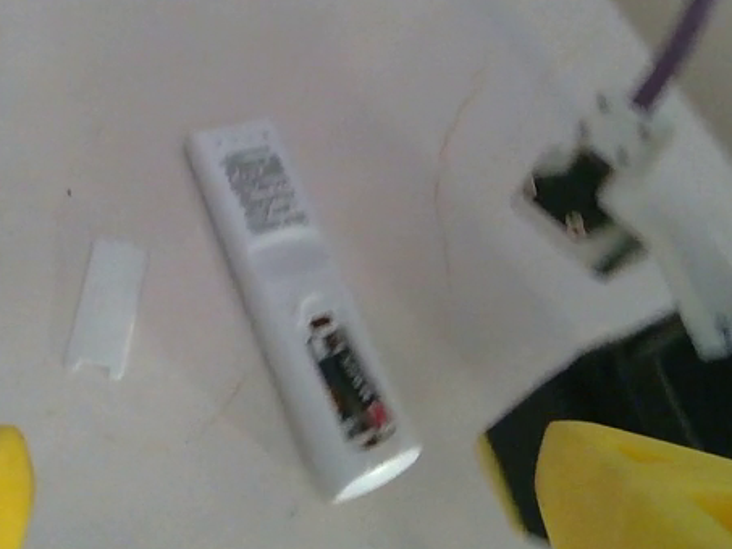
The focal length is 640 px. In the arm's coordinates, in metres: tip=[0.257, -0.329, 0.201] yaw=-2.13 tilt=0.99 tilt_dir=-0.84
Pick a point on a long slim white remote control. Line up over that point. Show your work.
Long slim white remote control: pixel (354, 431)
Spot straight below the gripper: (98, 515)
Offset right in the picture ~ 0.101 m
Offset up in the picture ~ 0.033 m
Picture right, in the arm's axes = (cos(yaw), sin(yaw)) = (cos(-2.13), sin(-2.13)) = (-0.531, -0.848)
Picture up, in the arm's axes = (-sin(yaw), cos(yaw)) = (0.848, -0.531)
Move = offset right * picture right + offset up * picture up = 0.101 * (-0.531, -0.848) + 0.033 * (0.848, -0.531) = (-0.026, -0.103) m
Goal = tip + move = (0.257, -0.329) + (-0.026, -0.103) = (0.231, -0.432) m
Length of the move = sqrt((-0.026)**2 + (-0.103)**2) = 0.106 m
Already lined up (within 0.02 m)? 0.106 >= 0.02, so no
